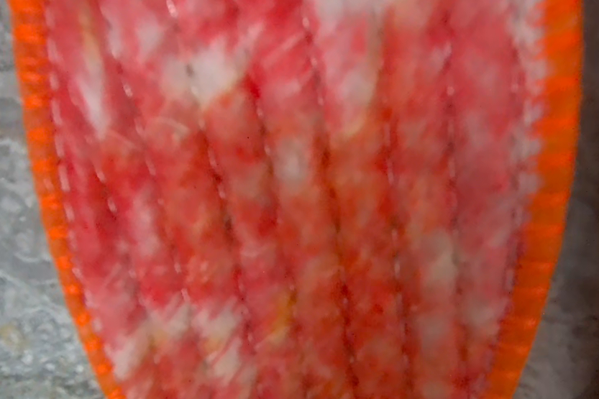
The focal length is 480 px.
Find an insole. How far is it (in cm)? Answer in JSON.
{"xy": [298, 18], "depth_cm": 6.2}
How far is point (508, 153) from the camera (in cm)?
6.5
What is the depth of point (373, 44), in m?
0.06
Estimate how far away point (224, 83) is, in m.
0.07
